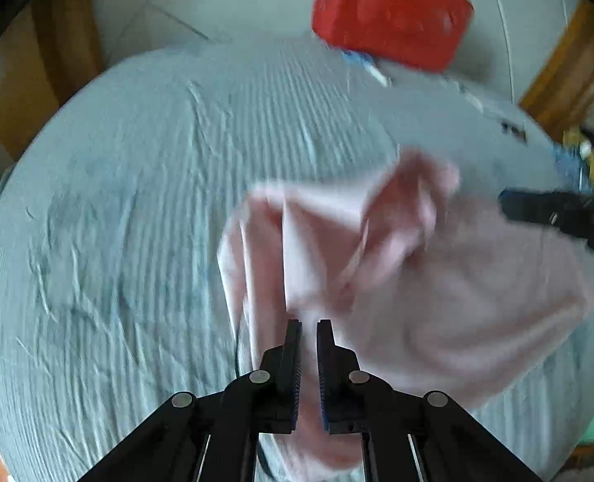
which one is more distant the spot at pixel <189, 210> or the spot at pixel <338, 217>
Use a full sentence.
Of the spot at pixel <189, 210> and the spot at pixel <338, 217>, the more remote from the camera is the spot at pixel <189, 210>.
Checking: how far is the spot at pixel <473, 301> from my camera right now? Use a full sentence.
From the viewpoint of this photo, the spot at pixel <473, 301> is 0.145 m away.
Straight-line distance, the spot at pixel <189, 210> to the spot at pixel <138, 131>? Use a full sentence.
Between the spot at pixel <189, 210> and the spot at pixel <138, 131>, the distance is 0.154 m.
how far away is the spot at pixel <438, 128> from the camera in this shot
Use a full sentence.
Looking through the camera, the spot at pixel <438, 128> is about 0.292 m away.
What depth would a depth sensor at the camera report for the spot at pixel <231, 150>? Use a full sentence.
The camera depth at the spot at pixel <231, 150> is 0.231 m.
